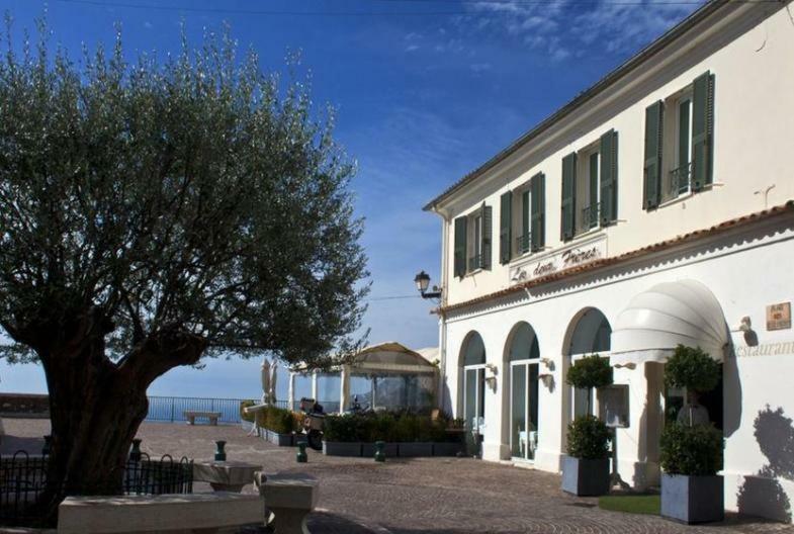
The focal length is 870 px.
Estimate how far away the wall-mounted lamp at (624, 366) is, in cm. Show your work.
Edge pixels: (613, 366), (636, 366)
Physical size ≈ 38.2 cm
Size in the image = 636 − 613 = 23 px
Distance = focal length × physical size / size in the image = 870 × 38.2 / 23 = 1445.0 cm
